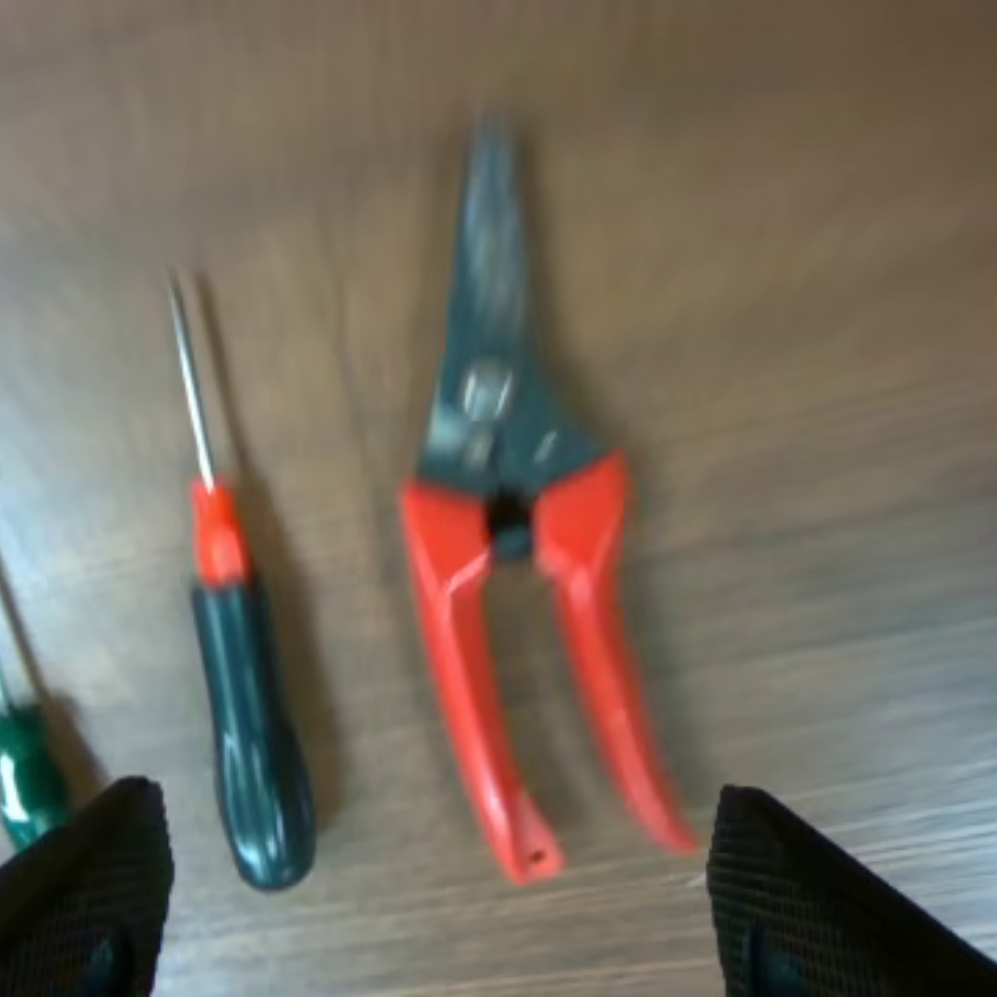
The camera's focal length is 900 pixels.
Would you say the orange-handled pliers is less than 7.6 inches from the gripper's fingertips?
Yes
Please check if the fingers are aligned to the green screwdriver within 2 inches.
No
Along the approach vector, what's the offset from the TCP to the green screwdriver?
4.1 inches
